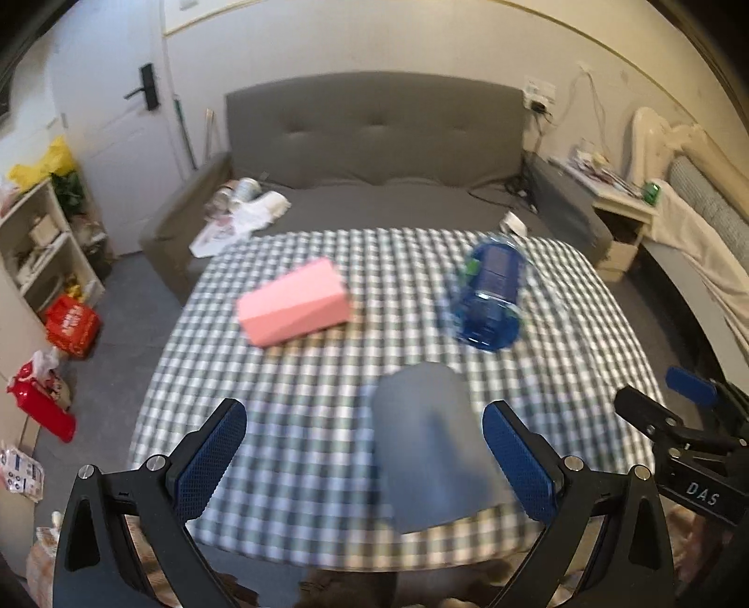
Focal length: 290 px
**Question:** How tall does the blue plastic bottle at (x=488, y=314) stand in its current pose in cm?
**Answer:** 6.5

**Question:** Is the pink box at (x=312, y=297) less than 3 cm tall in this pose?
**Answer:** No.

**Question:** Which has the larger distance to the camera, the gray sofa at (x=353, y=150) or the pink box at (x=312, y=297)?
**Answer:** gray sofa

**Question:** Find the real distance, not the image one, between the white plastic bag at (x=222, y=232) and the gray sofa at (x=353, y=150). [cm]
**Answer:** 54.8

